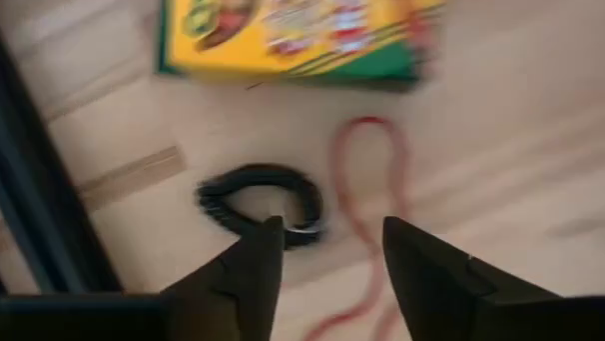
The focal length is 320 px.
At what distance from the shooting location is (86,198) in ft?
0.49

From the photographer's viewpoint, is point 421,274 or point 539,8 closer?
point 421,274

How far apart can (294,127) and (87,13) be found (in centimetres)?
10.5

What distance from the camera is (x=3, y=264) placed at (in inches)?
5.77

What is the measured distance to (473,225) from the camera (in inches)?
5.66

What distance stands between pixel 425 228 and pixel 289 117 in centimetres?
7.9

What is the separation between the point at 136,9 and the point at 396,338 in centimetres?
19.1

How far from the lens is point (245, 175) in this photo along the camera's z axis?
0.469 feet

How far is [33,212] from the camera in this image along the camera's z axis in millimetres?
133

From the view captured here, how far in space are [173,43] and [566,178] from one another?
173mm

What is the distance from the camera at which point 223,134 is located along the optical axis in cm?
14.6

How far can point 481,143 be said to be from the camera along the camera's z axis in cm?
14.2

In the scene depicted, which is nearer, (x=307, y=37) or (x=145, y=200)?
(x=307, y=37)

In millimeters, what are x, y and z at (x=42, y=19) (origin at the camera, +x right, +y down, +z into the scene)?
(-117, -68, 146)

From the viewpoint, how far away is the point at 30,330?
0.04m

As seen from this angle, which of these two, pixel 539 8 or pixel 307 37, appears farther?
pixel 539 8

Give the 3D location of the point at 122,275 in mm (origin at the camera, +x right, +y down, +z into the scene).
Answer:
(-85, 50, 152)
